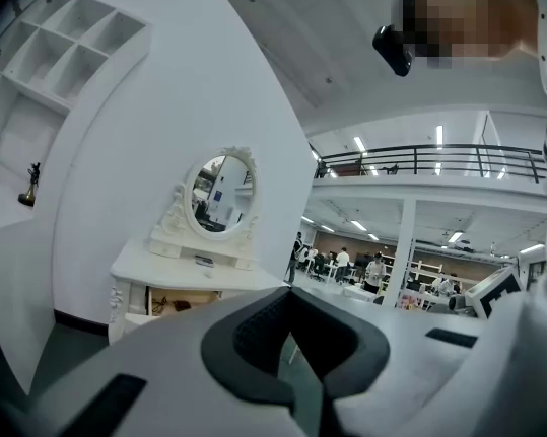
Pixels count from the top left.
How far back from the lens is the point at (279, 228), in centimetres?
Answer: Close to 141.9 centimetres.
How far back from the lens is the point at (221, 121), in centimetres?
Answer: Close to 95.7 centimetres.
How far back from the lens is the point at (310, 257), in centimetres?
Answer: Close to 582.2 centimetres.
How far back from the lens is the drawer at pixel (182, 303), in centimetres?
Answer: Close to 60.1 centimetres.
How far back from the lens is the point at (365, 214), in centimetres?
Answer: Close to 413.6 centimetres.
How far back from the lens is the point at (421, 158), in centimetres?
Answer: Close to 225.0 centimetres.
